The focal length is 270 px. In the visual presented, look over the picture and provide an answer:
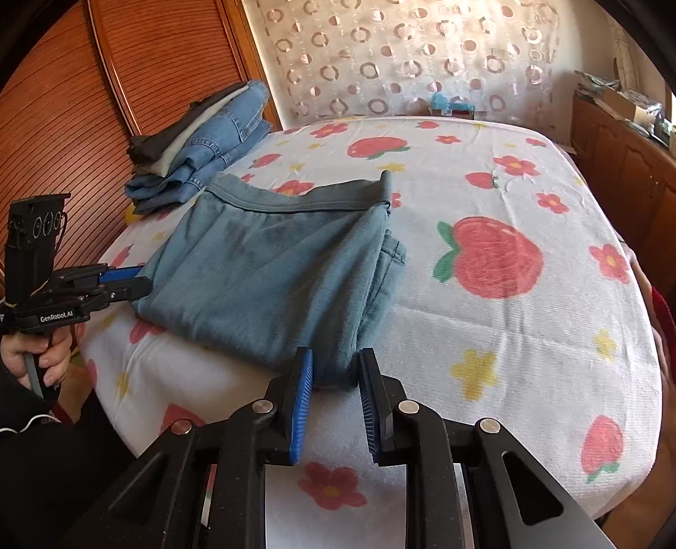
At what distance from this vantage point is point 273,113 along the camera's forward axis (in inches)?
76.90

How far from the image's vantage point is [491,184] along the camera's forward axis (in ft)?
0.711

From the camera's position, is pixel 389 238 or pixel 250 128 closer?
pixel 389 238

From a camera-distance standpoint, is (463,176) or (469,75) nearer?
(463,176)

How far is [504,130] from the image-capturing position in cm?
31.3

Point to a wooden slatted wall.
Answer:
(75, 100)

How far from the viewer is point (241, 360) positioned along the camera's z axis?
150 millimetres

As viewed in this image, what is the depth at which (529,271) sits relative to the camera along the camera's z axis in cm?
14.6

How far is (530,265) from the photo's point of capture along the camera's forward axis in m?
0.149

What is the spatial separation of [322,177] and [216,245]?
0.435 feet

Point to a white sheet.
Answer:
(511,340)

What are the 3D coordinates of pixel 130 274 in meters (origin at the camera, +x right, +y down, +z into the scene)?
(-0.193, -0.004, 0.215)

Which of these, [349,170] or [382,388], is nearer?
[382,388]

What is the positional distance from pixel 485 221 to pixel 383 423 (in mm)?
167

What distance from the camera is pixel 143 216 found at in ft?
1.282

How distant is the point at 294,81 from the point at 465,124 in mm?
2082

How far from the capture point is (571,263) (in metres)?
0.142

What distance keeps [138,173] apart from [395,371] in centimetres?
45.9

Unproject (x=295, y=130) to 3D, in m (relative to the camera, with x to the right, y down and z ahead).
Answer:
(-0.072, -0.253, 0.450)
